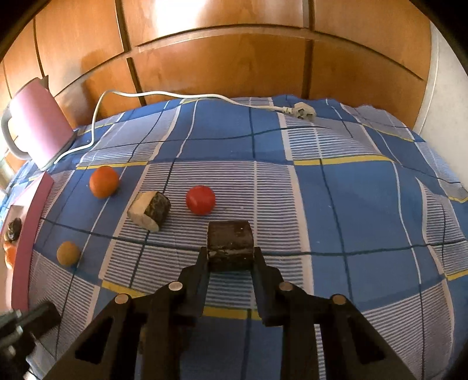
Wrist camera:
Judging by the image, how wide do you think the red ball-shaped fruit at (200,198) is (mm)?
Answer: 24 mm
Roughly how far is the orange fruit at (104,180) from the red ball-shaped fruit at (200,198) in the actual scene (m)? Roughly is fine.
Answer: I'd say 0.12 m.
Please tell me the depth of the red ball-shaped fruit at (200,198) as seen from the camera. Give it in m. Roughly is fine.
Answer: The camera is 0.14 m from the red ball-shaped fruit at (200,198).
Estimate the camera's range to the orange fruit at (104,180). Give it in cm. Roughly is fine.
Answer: Roughly 16 cm.
